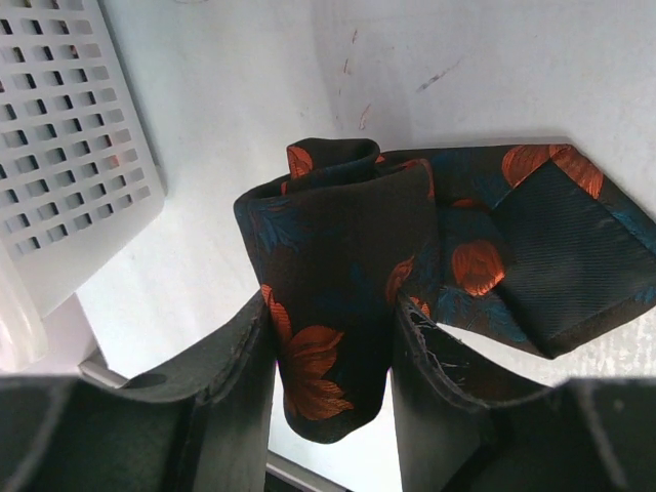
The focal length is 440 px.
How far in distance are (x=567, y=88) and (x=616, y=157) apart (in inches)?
1.01

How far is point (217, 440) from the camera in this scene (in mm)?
63

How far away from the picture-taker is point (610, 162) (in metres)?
0.131

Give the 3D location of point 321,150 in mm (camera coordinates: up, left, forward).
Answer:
(30, 2, 136)

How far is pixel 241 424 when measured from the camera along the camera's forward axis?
0.077 m

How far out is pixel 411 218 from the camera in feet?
0.408

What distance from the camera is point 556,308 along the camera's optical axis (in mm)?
152

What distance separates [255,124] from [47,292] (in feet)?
0.389

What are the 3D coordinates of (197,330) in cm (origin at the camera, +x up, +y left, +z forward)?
(-6.2, 9.6, 32.6)

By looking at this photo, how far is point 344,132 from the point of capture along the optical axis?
0.596 ft

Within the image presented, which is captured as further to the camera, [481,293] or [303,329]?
[481,293]

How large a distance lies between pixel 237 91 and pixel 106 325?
1.022 feet

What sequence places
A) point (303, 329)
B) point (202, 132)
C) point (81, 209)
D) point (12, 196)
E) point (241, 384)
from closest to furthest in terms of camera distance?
1. point (241, 384)
2. point (303, 329)
3. point (12, 196)
4. point (81, 209)
5. point (202, 132)

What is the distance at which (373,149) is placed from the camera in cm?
14.1

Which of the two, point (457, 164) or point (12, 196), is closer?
point (457, 164)

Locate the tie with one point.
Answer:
(367,236)

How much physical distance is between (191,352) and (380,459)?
0.698 feet

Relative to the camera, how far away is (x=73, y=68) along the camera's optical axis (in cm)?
20.7
